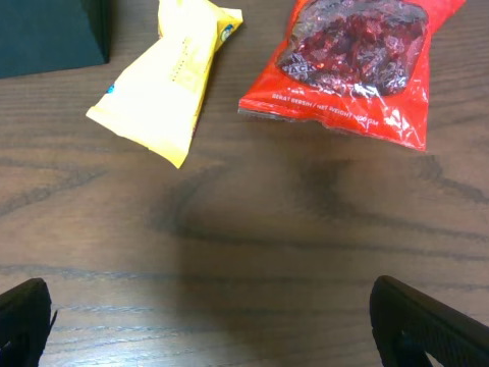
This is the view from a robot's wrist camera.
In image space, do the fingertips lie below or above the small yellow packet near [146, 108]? Below.
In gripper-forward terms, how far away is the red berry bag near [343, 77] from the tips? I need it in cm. 13cm.
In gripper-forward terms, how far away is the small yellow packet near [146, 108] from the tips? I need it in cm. 13cm.
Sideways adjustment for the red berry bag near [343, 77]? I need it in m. 0.08m right.
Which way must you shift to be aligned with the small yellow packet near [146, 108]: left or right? Left.
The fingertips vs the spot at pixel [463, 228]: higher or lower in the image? Lower.
